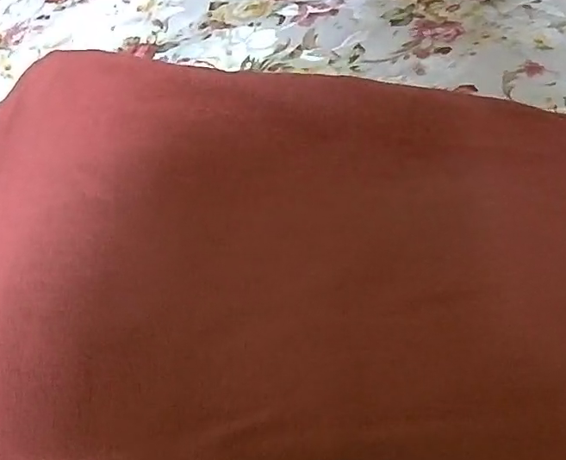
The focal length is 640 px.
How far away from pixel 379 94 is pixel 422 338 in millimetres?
95

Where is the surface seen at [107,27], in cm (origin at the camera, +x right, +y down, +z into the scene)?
(-9.3, -10.9, 32.0)

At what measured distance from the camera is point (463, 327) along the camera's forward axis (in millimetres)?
171

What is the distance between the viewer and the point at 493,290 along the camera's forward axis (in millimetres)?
178

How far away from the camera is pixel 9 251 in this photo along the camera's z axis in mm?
203

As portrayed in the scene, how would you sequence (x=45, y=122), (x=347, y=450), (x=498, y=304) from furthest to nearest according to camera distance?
(x=45, y=122)
(x=498, y=304)
(x=347, y=450)

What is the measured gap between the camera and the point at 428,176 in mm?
205

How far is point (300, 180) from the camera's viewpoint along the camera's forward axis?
205mm

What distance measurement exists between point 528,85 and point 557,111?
1.9 centimetres

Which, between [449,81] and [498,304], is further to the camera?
[449,81]

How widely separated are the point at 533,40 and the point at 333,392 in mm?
198

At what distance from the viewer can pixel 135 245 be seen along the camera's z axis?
19.7 centimetres

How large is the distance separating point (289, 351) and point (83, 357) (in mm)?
60

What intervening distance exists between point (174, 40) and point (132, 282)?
15.7cm

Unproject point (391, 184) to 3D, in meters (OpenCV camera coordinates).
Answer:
(0.034, -0.015, 0.202)

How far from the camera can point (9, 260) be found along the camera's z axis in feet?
0.658

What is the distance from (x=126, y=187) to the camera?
0.209 meters

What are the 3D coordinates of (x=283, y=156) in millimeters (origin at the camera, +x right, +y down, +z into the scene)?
(0, -24, 210)

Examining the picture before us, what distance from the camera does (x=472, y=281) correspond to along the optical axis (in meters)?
0.180

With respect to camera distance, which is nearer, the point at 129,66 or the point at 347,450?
the point at 347,450

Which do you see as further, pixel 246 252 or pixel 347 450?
pixel 246 252

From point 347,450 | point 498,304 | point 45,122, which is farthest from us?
point 45,122
